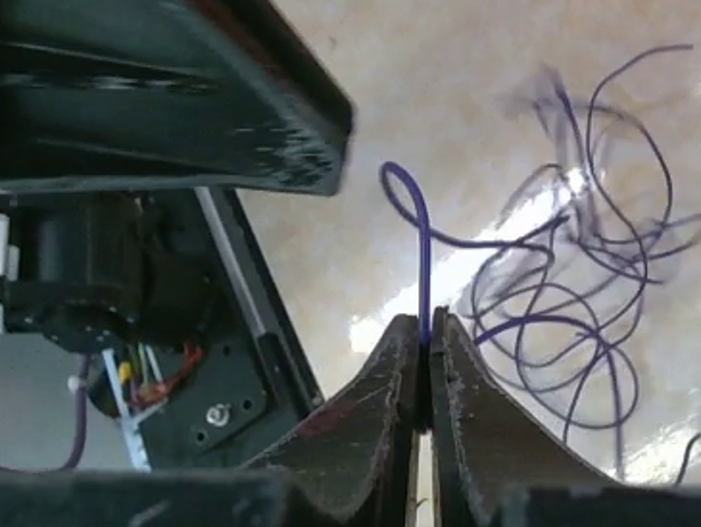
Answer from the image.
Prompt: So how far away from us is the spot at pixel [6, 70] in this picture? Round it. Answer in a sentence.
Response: That's 6 inches.

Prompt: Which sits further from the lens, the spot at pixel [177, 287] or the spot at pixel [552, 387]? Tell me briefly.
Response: Probably the spot at pixel [177, 287].

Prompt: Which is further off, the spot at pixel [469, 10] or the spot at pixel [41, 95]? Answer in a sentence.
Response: The spot at pixel [469, 10] is farther.

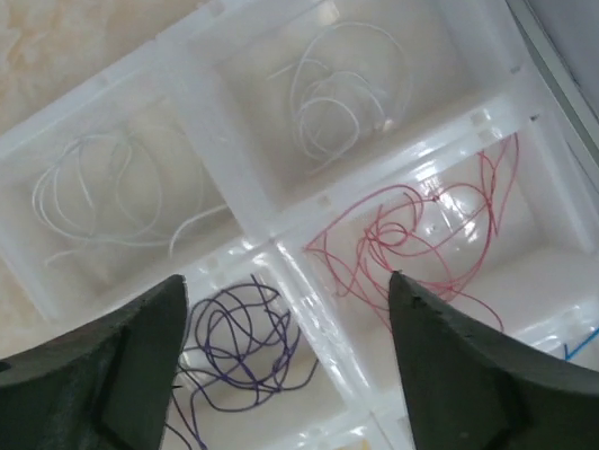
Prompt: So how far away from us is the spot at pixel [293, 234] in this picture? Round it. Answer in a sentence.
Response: That's 9 inches.

